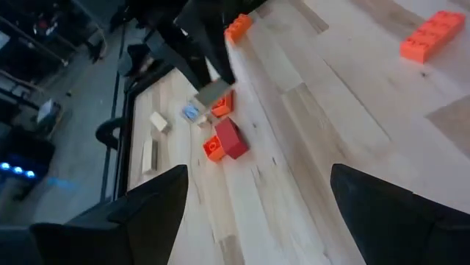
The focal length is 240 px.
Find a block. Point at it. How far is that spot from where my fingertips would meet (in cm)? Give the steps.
Where the fingertips would meet: pixel (259, 176), depth ≈ 11.0 cm
Block: pixel (436, 32), depth ≈ 28.4 cm
Ahead = object depth - fingertip depth = 28.4 - 11.0 = 17.4 cm
Right of the fingertips ≈ 23.0 cm
Down from the fingertips ≈ -14.2 cm
Total distance = √(ahead² + right² + down²) = √(17.4² + 23.0² + (-14.2)²) = 32.1 cm
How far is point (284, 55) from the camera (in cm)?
43.5
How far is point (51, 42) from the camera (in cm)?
391.3
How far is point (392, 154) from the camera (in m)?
0.26
